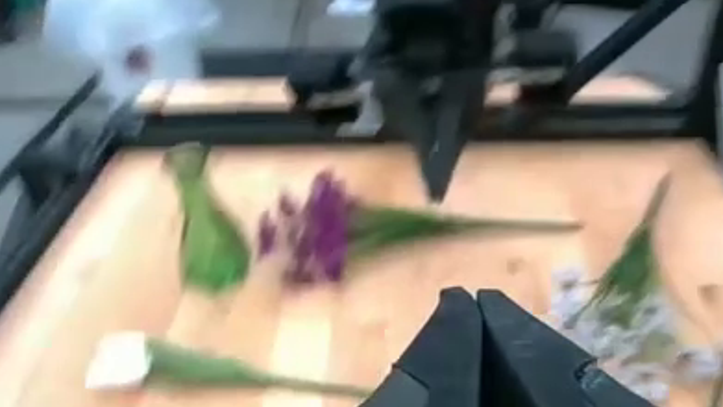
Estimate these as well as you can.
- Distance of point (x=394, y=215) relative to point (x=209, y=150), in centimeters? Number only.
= 29.2
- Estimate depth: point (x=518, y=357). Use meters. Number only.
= 0.076
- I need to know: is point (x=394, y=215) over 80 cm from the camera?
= no
